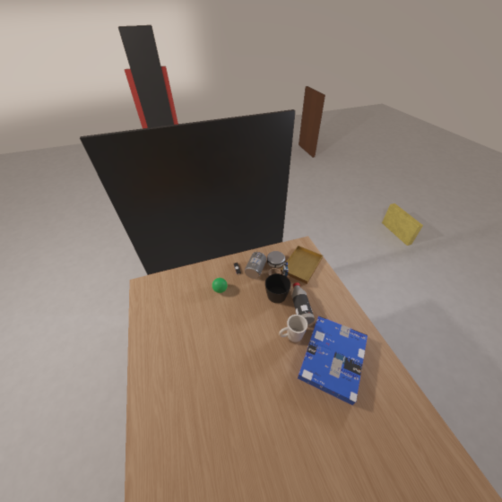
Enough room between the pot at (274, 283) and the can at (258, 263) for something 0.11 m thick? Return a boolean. False
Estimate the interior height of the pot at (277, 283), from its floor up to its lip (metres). 0.08 m
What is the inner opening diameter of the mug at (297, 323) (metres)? 0.06 m
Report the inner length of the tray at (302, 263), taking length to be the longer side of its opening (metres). 0.18 m
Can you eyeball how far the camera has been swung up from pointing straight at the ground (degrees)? 45°
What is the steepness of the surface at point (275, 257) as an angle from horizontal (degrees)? 1°
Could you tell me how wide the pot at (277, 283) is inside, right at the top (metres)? 0.10 m
